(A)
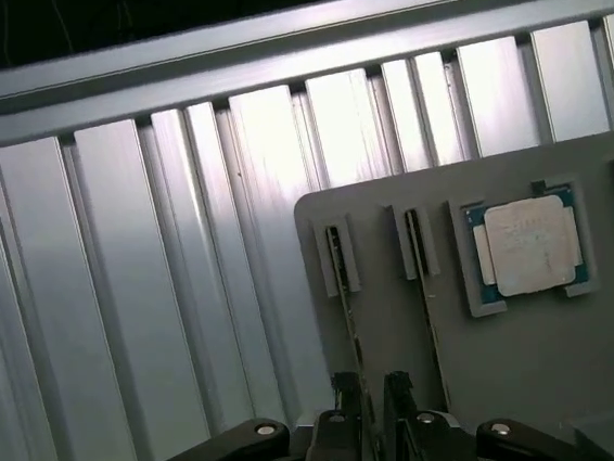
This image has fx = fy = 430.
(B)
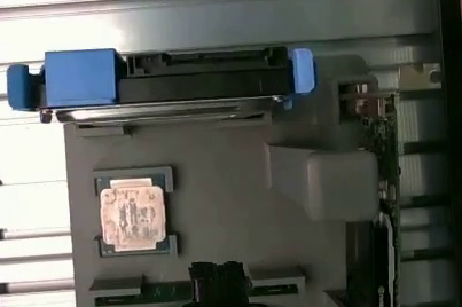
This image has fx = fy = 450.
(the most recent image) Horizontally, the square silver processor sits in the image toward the left.
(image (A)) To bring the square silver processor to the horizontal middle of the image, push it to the left.
